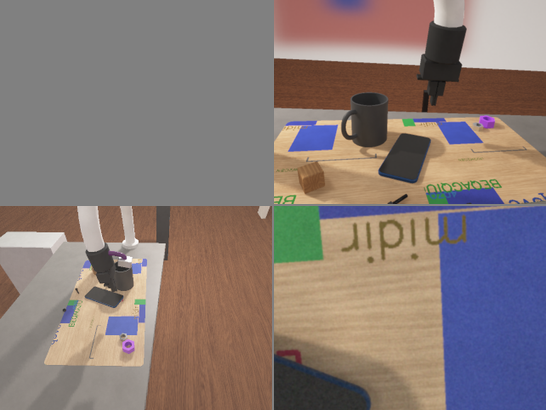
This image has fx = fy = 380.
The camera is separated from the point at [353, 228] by 20.6 centimetres.
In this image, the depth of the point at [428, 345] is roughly 21.3 centimetres.
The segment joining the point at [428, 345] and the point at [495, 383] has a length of 4.4 centimetres.
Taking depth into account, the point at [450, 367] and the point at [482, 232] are 7.5 centimetres apart.
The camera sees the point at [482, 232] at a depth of 20.9 centimetres.
